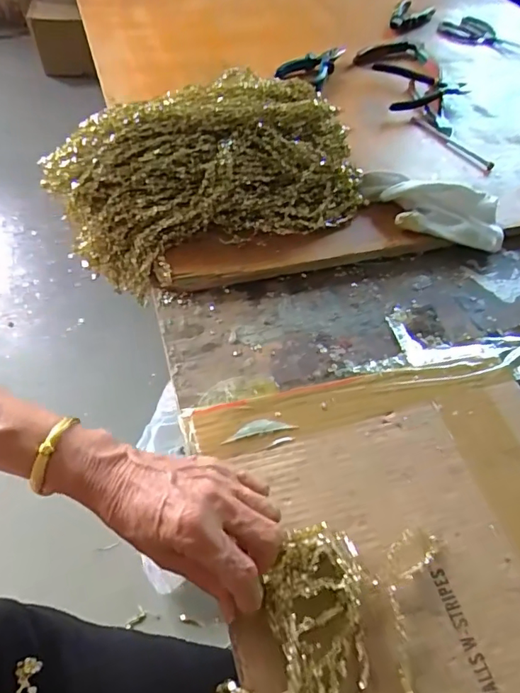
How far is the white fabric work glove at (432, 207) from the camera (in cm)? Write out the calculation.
Opposite edges: (360, 189), (501, 227)
True size parallel to the image plane ≈ 16.1 cm
Apparent size = √((501 − 360)² + (227 − 189)²) = 146 px
Focal length ≈ 510 px
Depth = focal length × true size ÷ apparent size = 510 × 16.1 ÷ 146 = 56.2 cm
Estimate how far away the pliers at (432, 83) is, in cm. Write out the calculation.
Opposite edges: (371, 66), (467, 93)
True size parallel to the image plane ≈ 14.8 cm
Apparent size = √((467 − 371)² + (93 − 66)²) = 100 px
Depth = focal length × true size ÷ apparent size = 510 × 14.8 ÷ 100 = 75.5 cm
